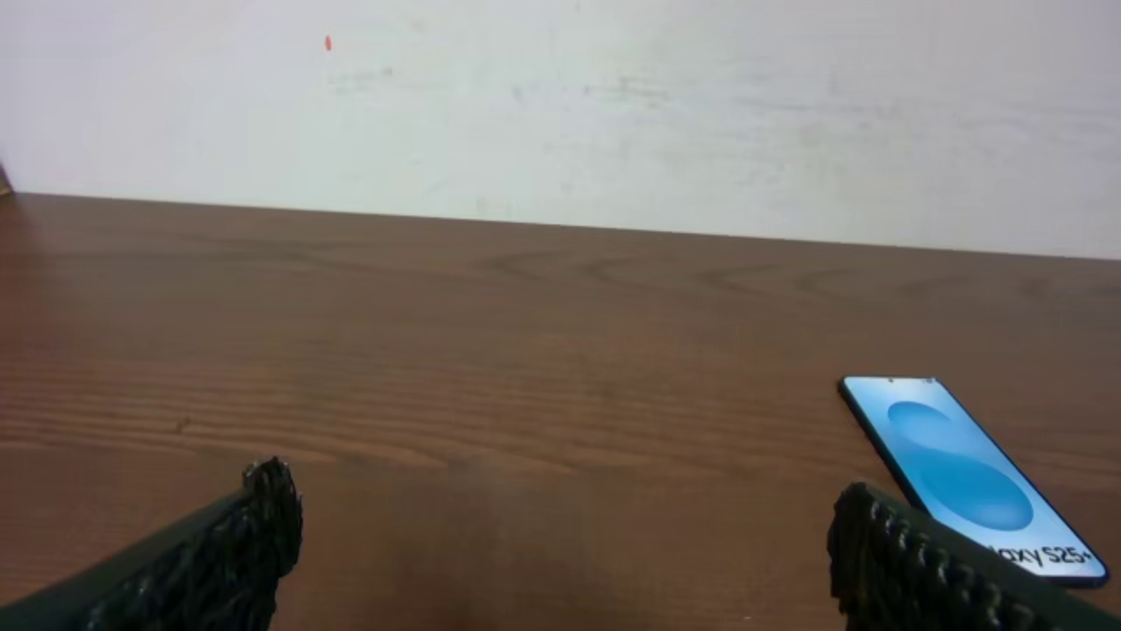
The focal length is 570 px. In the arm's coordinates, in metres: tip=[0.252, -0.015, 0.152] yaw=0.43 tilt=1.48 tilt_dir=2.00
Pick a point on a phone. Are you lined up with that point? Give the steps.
Phone: pixel (964, 482)
Where the gripper would land, going straight down: below the picture
Error right in the picture ≈ 0.231 m
Error up in the picture ≈ 0.156 m
Picture right, in the arm's axes = (cos(yaw), sin(yaw)) = (cos(0.43), sin(0.43)) = (0.909, 0.417)
Picture up, in the arm's axes = (-sin(yaw), cos(yaw)) = (-0.417, 0.909)
Move = error right × picture right + error up × picture up = 0.231 × (0.909, 0.417) + 0.156 × (-0.417, 0.909) = (0.145, 0.238) m
Target = tip + move = (0.252, -0.015) + (0.145, 0.238) = (0.397, 0.223) m
Distance to move = √(0.145² + 0.238²) = 0.279 m
Lined up (within 0.02 m)? 0.279 ≥ 0.02, so no
